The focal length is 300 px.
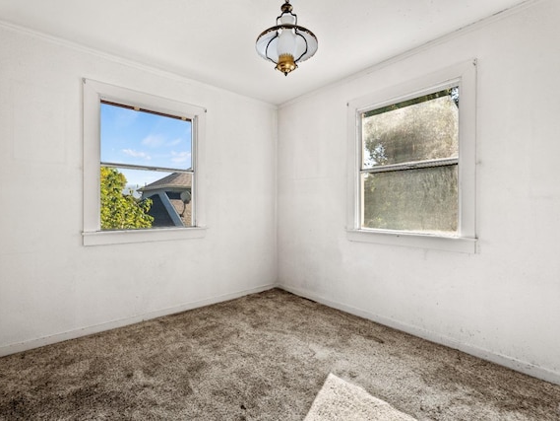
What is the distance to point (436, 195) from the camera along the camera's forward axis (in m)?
2.67

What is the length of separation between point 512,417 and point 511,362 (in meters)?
0.64

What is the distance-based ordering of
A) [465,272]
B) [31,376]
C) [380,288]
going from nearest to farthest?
[31,376], [465,272], [380,288]

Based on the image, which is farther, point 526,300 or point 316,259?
point 316,259

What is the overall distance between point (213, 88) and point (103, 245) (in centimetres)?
209

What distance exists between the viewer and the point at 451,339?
2.53 meters

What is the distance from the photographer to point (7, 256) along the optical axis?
2.35m

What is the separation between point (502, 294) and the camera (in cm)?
227

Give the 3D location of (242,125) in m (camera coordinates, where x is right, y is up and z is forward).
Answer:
(-0.48, 1.07, 3.86)

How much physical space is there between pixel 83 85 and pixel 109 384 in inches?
95.5

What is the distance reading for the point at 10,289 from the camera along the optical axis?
237 cm

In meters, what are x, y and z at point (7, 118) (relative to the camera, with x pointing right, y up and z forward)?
(-2.11, 0.71, 2.33)

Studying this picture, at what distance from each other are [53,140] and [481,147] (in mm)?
3455

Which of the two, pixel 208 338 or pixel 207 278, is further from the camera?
pixel 207 278

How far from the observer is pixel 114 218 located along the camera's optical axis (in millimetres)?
2920

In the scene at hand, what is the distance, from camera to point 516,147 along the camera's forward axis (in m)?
2.19

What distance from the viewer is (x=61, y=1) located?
2091 millimetres

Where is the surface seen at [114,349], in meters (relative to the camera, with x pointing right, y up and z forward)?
(-1.35, -1.13, 2.47)

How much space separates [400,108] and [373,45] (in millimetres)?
622

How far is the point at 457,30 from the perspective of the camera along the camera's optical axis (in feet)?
8.06

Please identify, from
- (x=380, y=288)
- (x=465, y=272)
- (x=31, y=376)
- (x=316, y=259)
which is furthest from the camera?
(x=316, y=259)

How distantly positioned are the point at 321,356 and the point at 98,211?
7.60 feet
